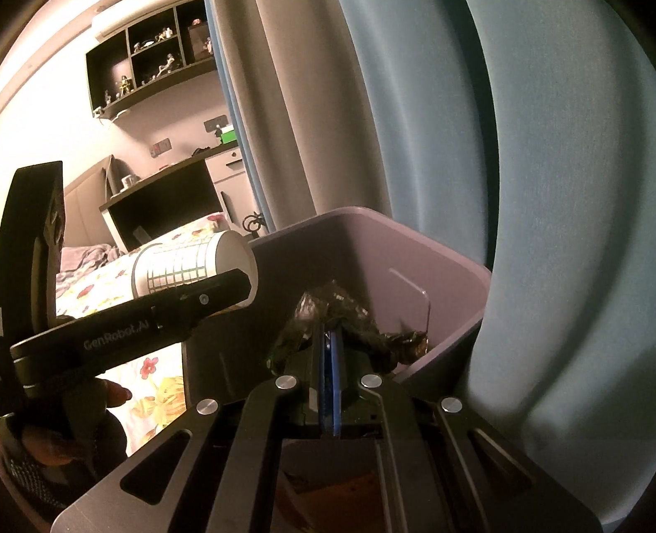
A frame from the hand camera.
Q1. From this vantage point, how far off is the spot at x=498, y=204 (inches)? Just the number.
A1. 6.2

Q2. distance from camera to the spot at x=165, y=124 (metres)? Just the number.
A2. 1.386

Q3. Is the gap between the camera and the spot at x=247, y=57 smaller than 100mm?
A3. No

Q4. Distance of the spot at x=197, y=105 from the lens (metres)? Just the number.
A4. 1.423

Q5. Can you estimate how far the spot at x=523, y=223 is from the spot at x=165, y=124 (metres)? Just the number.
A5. 2.085

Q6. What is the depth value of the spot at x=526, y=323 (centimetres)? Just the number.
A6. 10.0

